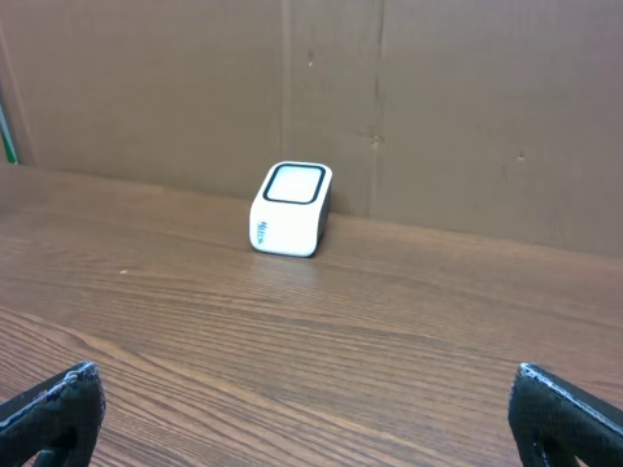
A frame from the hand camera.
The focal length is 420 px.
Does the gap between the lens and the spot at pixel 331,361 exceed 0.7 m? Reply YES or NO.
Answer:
NO.
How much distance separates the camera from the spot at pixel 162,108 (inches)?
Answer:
It's roughly 29.0 in from the lens.
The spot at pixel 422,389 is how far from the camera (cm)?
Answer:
The spot at pixel 422,389 sits about 34.0 cm away.
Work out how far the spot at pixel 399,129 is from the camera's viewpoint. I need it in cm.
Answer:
The camera is 59.0 cm from the spot at pixel 399,129.
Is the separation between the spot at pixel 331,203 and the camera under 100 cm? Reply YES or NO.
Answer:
YES.
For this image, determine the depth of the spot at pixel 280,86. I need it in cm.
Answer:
63.3 cm.
